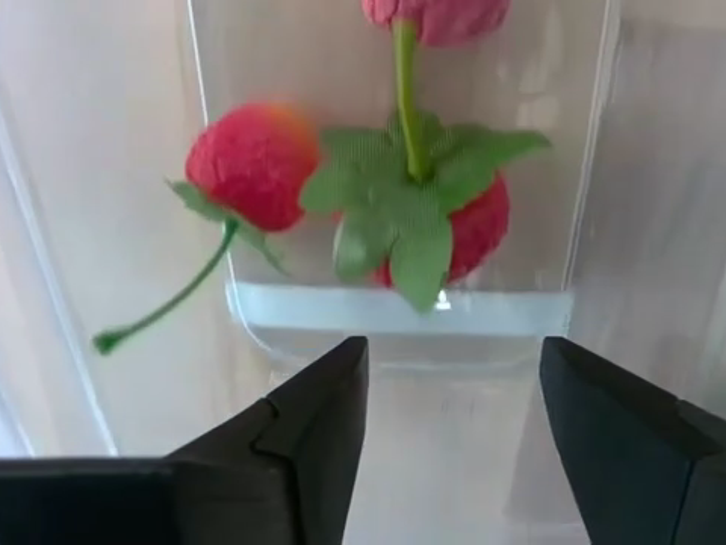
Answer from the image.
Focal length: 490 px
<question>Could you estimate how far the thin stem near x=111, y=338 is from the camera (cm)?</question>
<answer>12.0</answer>
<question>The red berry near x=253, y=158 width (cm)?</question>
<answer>1.9</answer>
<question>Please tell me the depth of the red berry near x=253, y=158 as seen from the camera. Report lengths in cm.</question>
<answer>8.9</answer>
